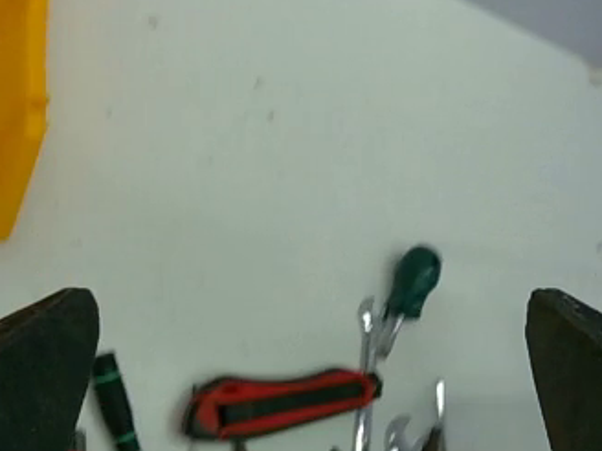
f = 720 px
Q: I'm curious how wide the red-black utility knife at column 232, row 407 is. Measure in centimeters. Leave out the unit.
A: 3.0
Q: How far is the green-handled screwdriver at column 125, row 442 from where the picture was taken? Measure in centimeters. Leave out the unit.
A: 38.9
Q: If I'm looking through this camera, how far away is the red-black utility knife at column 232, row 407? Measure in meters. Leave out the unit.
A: 0.424
